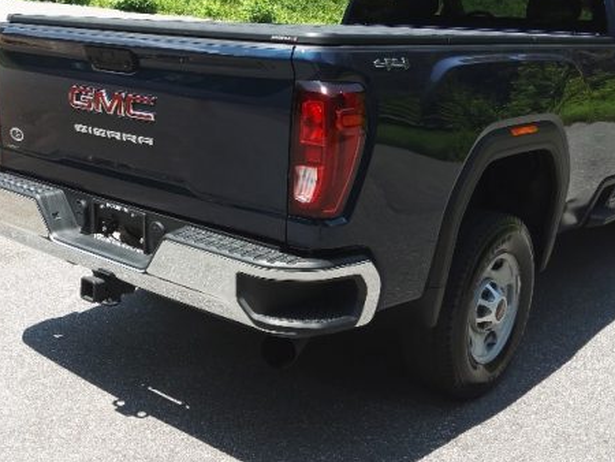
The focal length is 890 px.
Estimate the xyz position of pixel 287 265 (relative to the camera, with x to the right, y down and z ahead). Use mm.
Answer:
(-67, 114, 2932)

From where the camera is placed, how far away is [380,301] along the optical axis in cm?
321

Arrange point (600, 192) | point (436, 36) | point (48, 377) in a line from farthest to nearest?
point (600, 192)
point (48, 377)
point (436, 36)

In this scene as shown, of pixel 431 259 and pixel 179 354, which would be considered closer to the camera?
pixel 431 259

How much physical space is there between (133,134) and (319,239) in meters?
0.93

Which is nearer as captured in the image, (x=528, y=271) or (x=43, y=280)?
(x=528, y=271)

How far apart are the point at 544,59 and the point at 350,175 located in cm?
135

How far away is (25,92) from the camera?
3.84 metres

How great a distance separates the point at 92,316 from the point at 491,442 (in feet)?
6.91

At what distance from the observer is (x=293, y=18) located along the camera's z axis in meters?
24.9

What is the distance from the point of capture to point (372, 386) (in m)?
4.02

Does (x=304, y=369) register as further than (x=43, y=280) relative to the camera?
No

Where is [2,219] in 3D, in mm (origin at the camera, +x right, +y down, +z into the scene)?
(-1367, -50, 3881)

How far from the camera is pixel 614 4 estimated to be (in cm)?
485

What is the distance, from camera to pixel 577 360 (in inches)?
174

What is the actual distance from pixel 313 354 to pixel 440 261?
3.70ft

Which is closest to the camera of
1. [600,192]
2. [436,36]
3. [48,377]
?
[436,36]

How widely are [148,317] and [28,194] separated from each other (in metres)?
1.16

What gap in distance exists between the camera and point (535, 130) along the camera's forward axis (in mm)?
3788

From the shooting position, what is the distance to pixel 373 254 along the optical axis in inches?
123

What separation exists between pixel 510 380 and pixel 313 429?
1.07m

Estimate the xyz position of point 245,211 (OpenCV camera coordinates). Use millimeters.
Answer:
(-220, -70, 3125)

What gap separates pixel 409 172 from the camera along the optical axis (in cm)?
317
